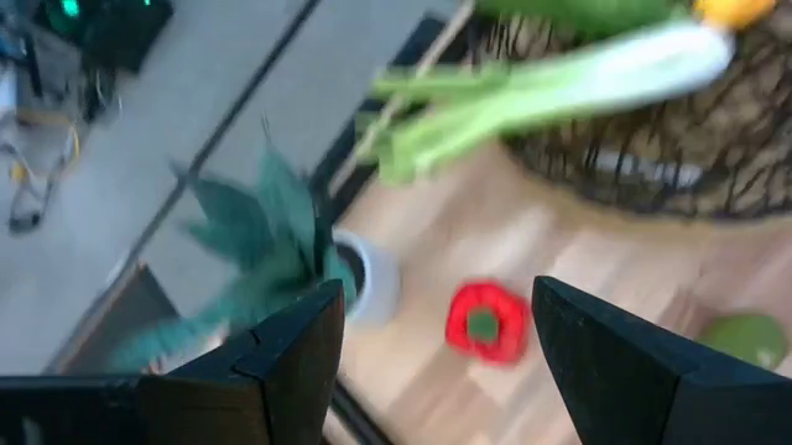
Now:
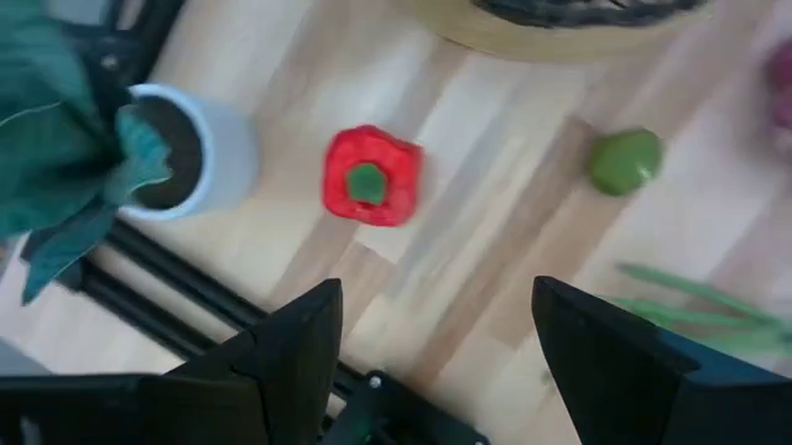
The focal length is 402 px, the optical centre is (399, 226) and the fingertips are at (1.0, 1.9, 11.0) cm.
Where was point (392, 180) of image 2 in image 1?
[503, 327]
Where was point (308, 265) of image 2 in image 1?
[422, 390]
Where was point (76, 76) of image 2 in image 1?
[309, 223]
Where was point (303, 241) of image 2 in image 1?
[421, 368]
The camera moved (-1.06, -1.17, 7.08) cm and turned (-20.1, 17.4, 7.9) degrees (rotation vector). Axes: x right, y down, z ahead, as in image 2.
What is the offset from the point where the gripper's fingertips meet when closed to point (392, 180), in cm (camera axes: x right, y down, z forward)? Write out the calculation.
Match in image 1: (503, 327)
Lens distortion: small, but the parallax is too slight for a reliable depth
Depth by eye ≈ 26.6 cm
Right of the camera = (x − centre x) × depth ÷ focal length = (392 − 399) × 26.6 ÷ 402 = -0.5 cm
Down from the camera = (y − centre y) × depth ÷ focal length = (180 − 226) × 26.6 ÷ 402 = -3.0 cm
Offset = (right, down, depth) − fingertips = (-0.5, -3.0, 26.6) − (1.0, 1.9, 11.0) = (-1.5, -4.9, 15.6) cm
If I closed now, would that point be between the fingertips? no
